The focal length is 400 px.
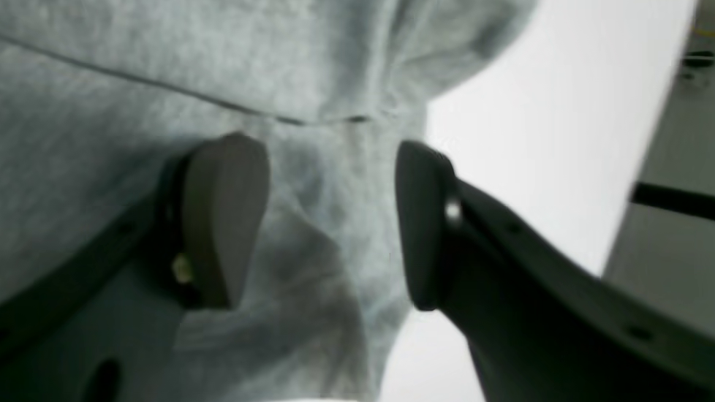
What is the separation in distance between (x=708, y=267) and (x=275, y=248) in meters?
1.338

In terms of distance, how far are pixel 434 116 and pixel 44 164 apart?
14.9 centimetres

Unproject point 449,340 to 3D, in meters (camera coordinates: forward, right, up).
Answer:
(0.213, 0.046, -0.072)

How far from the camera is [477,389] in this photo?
0.228 meters

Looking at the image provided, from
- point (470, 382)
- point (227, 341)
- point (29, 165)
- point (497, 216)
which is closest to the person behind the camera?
point (497, 216)

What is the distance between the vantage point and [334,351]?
17.9 centimetres

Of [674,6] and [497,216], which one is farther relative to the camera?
[674,6]

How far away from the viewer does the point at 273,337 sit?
0.168 meters

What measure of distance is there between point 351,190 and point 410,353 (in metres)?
0.092

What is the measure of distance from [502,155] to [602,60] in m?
0.076

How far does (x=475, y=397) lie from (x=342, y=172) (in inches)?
6.06

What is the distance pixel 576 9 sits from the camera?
0.201m

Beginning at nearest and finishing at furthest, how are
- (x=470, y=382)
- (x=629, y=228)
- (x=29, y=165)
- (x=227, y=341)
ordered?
1. (x=29, y=165)
2. (x=227, y=341)
3. (x=470, y=382)
4. (x=629, y=228)

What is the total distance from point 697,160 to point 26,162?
1.505m

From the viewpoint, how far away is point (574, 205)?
229 millimetres

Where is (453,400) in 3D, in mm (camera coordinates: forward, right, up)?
(222, 51, -106)

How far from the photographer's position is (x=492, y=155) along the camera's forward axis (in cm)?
19.9

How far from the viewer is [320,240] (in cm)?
16.3

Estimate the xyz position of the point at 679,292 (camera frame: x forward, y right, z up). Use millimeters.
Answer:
(1150, 856, -244)

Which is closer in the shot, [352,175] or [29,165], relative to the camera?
[29,165]

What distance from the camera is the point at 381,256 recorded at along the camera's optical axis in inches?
7.20

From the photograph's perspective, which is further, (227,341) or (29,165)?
(227,341)

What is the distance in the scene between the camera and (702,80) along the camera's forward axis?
1200 mm
